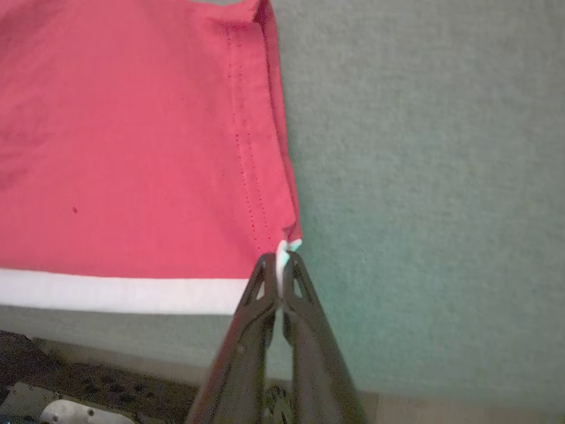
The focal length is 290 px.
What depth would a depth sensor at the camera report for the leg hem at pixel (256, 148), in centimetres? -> 13.2 cm
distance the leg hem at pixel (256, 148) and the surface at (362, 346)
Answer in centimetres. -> 11.4 cm
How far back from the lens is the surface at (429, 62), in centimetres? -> 15.1 cm
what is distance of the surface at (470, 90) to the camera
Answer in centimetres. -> 14.8 cm
